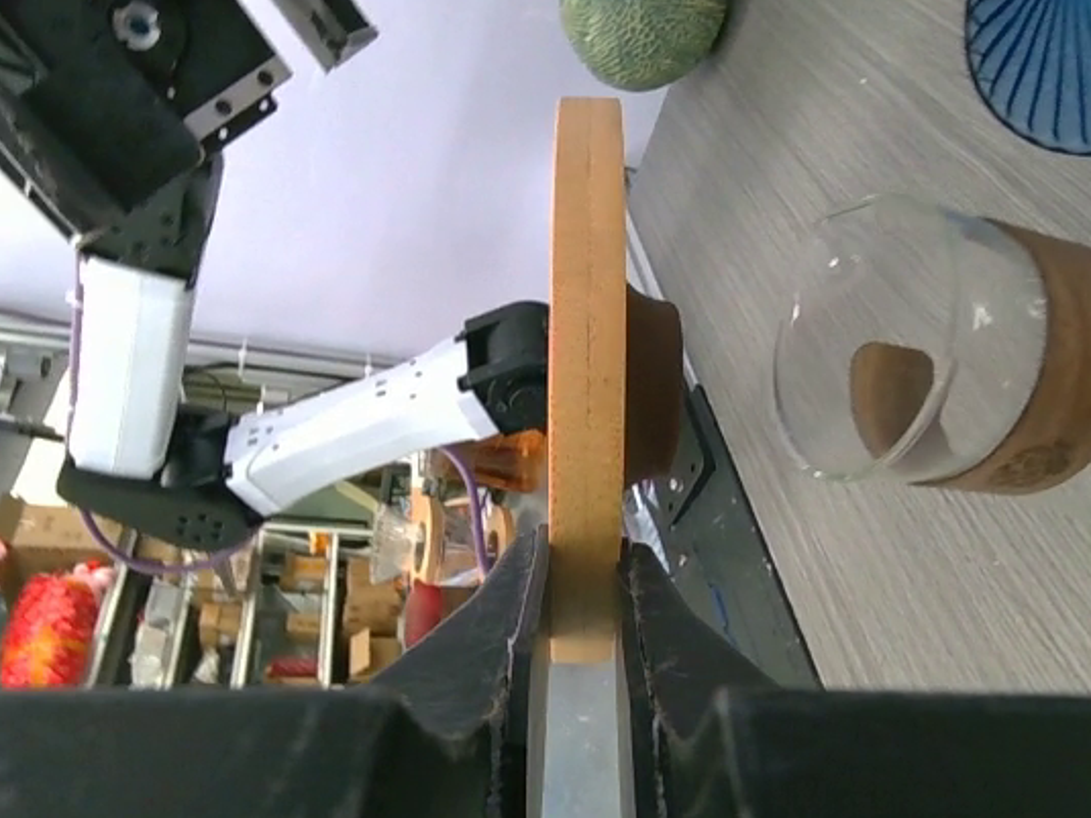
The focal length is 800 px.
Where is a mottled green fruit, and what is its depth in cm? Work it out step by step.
Position in the image: (641, 25)
Opposite edges: (563, 28), (720, 28)
Apparent span = 720 − 563 = 157 px
Actual span ≈ 11.1 cm
Distance = focal length × actual span ÷ apparent span = 800 × 11.1 ÷ 157 = 56.6 cm
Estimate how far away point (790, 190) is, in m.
0.477
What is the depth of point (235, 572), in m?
4.201
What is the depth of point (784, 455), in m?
0.457
